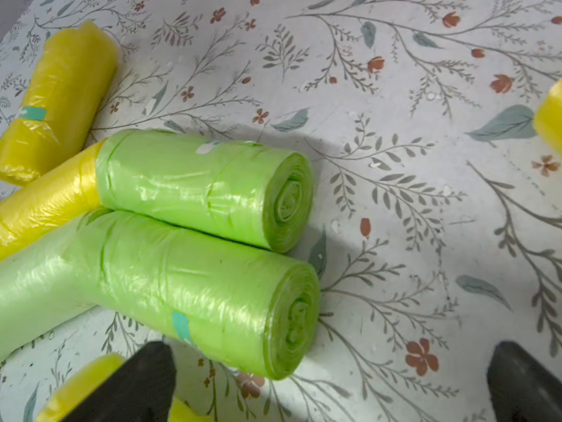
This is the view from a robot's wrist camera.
**Question:** Moving the green roll at 233,190 only sideways to close the gap with the yellow trash-bag roll at 44,136, does it go right or left?
**Answer:** left

**Question:** To shrink the gap between the yellow trash-bag roll at 44,136 and the green roll at 233,190, which way in the picture should the yellow trash-bag roll at 44,136 be slid, right or left?
**Answer:** right

**Question:** Would the yellow trash-bag roll at 44,136 take up less of the picture if it were relocated to the green roll at 233,190's position?
**Answer:** no

